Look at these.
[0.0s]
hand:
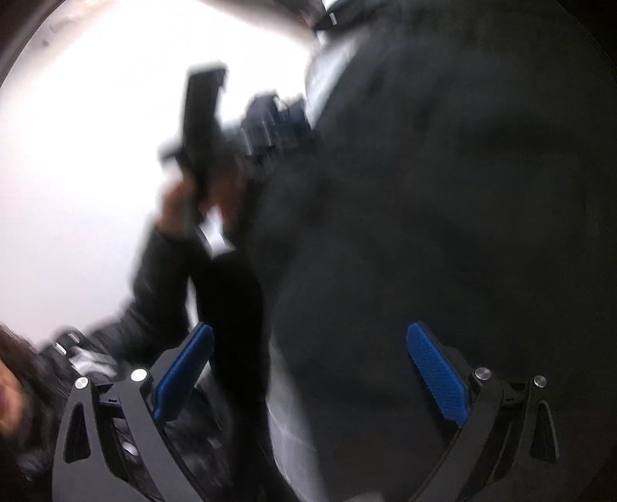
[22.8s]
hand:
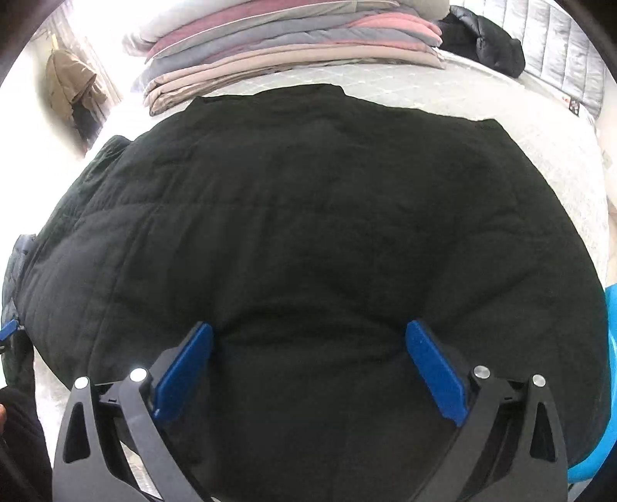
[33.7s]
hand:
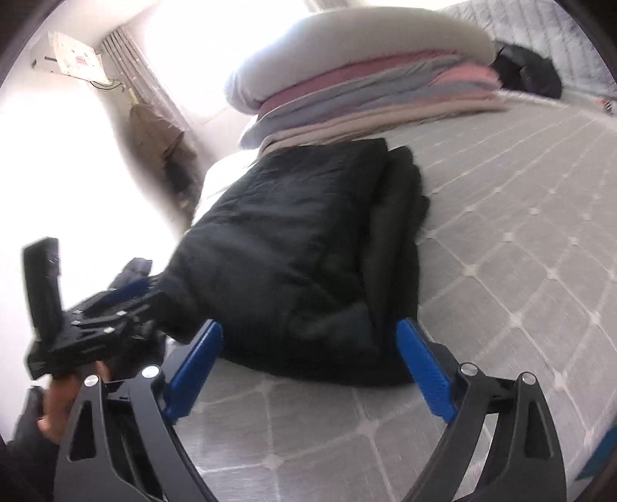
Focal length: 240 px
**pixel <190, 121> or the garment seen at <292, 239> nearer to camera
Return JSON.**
{"value": "garment seen at <292, 239>"}

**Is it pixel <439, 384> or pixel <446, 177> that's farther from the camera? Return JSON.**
{"value": "pixel <446, 177>"}

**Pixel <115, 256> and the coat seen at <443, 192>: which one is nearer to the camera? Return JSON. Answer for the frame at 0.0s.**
{"value": "coat seen at <443, 192>"}

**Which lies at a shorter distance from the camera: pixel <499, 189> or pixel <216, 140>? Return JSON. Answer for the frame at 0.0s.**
{"value": "pixel <499, 189>"}

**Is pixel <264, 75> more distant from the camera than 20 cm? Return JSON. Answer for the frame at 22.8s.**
{"value": true}

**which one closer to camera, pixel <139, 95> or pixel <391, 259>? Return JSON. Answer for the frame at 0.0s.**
{"value": "pixel <391, 259>"}

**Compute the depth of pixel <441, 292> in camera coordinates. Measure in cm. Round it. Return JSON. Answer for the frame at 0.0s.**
{"value_cm": 13}

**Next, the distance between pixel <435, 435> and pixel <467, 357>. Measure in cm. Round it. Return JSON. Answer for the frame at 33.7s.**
{"value_cm": 7}

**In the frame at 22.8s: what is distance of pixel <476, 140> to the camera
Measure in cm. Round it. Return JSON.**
{"value_cm": 19}

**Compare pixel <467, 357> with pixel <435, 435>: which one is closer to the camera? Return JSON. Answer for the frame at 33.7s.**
{"value": "pixel <435, 435>"}

